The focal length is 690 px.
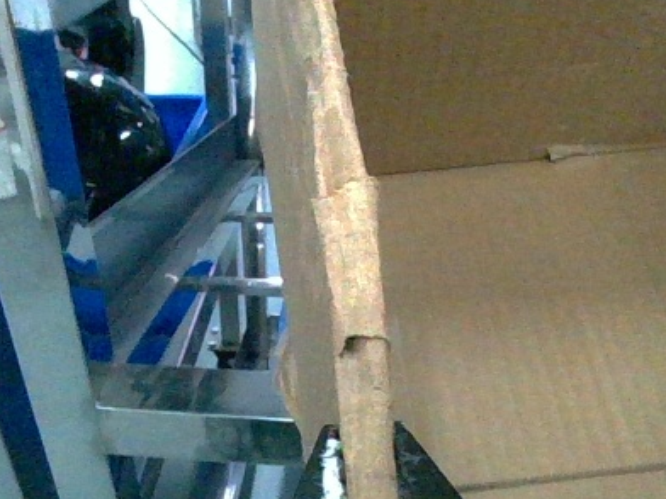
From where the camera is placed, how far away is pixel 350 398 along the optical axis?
8.1cm

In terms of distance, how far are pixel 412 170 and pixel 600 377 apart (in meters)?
0.13

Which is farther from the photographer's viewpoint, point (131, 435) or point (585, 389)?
point (131, 435)

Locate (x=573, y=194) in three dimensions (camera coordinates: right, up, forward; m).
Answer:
(0.114, 0.026, 0.335)

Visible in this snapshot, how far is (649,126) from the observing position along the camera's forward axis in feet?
1.09

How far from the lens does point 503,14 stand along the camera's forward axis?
26.2cm

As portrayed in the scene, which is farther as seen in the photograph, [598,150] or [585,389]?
[598,150]

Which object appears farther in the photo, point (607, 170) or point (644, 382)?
point (607, 170)

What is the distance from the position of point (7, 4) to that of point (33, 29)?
0.02 meters

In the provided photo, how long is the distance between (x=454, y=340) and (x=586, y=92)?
0.398 feet

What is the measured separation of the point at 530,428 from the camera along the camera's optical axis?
271 millimetres

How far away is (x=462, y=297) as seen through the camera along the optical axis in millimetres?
305

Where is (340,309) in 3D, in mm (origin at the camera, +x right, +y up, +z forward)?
(1, -7, 84)

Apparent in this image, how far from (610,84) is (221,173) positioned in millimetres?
717

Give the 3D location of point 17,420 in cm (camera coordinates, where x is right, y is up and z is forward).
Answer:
(-19.8, -10.7, 41.7)

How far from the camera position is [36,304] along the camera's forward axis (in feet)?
1.16

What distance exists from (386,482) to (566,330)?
0.781 ft

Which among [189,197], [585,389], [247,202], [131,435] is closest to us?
[585,389]

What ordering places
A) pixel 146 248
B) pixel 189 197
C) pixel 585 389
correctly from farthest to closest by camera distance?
pixel 189 197 → pixel 146 248 → pixel 585 389

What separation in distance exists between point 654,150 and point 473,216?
98 millimetres

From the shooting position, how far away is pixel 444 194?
33.4 centimetres

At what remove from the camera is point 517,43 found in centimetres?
27.5

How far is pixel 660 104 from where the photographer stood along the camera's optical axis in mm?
318
